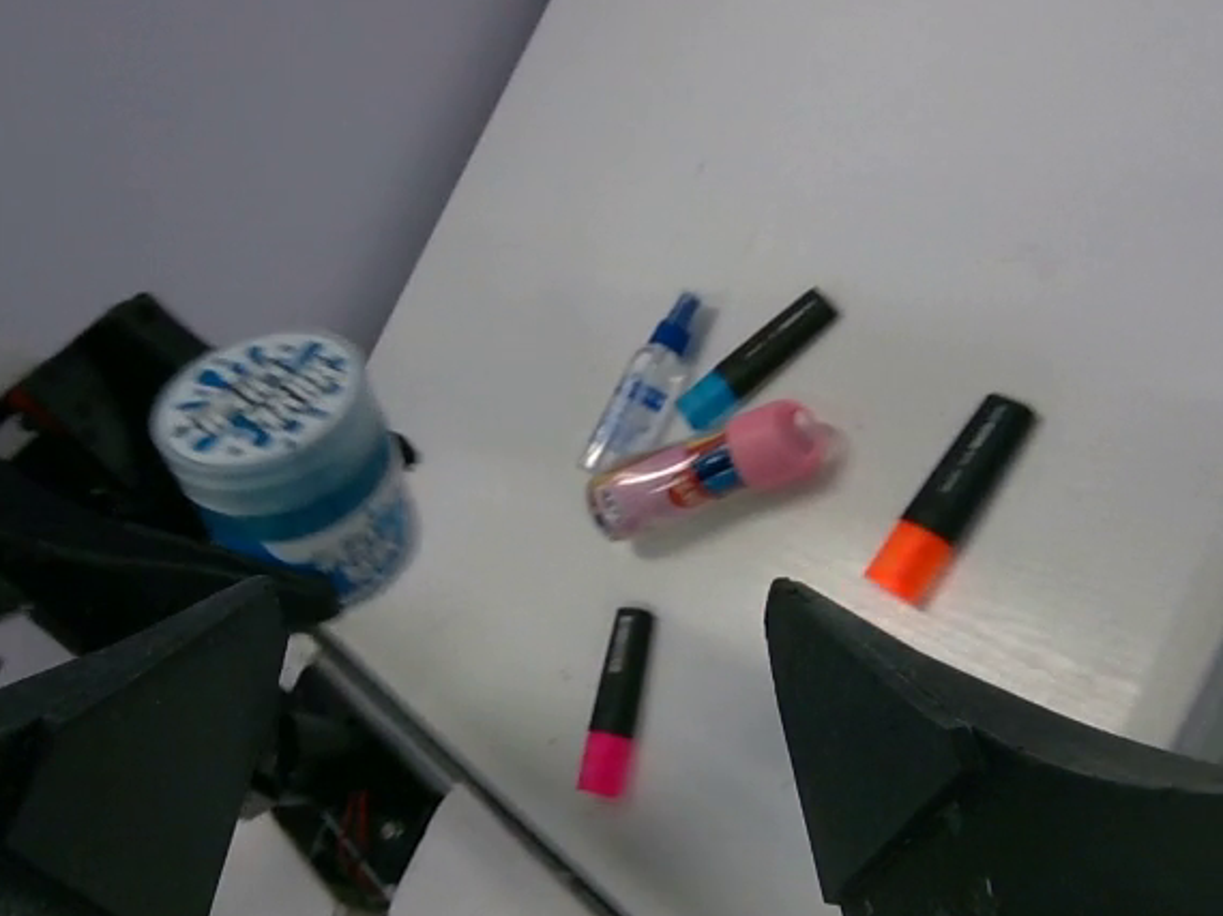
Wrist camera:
Question: need width of the tin
Answer: Approx. 6.0cm

Question: What's your best estimate of how long the tin is?
Answer: Approx. 8.9cm

